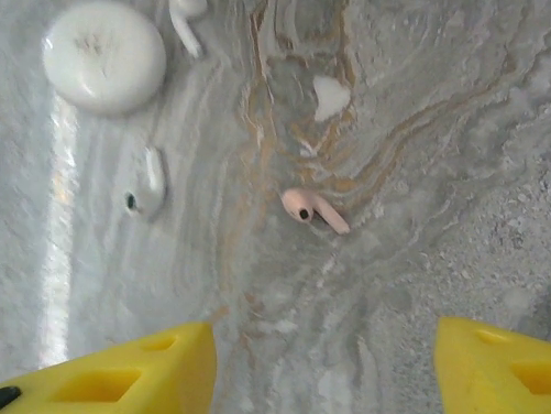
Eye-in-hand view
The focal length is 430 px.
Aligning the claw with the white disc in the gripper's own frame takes 8.9cm left and 4.0cm up.
